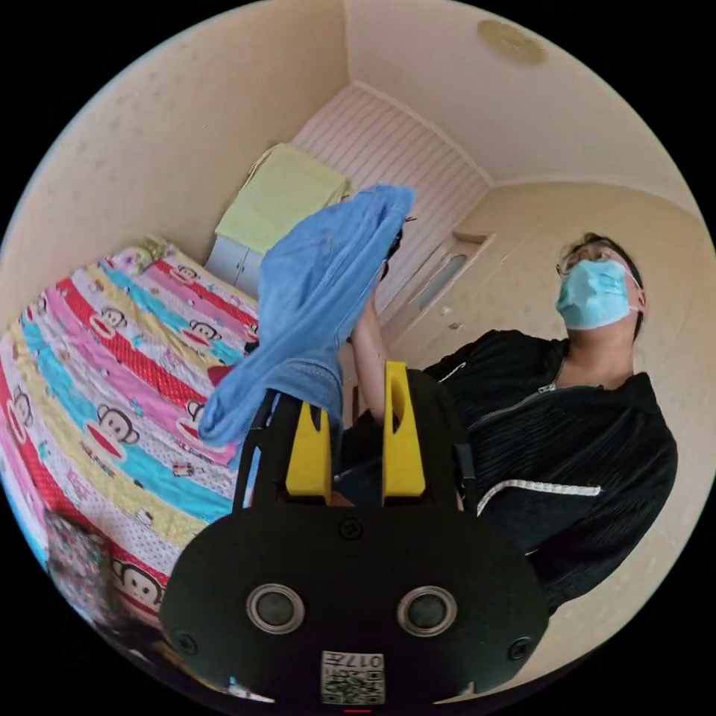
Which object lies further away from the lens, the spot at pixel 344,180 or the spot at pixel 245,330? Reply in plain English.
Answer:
The spot at pixel 344,180, by depth.
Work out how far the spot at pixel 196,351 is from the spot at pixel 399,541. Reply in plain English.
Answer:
1140 mm
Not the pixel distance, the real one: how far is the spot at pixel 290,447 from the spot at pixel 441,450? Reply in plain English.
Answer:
My estimate is 57 mm.
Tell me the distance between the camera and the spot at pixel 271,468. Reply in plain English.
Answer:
Somewhere near 65 mm.
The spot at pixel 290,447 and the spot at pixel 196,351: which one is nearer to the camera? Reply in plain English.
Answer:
The nearer one is the spot at pixel 290,447.
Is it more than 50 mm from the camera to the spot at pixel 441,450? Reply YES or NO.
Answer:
YES.
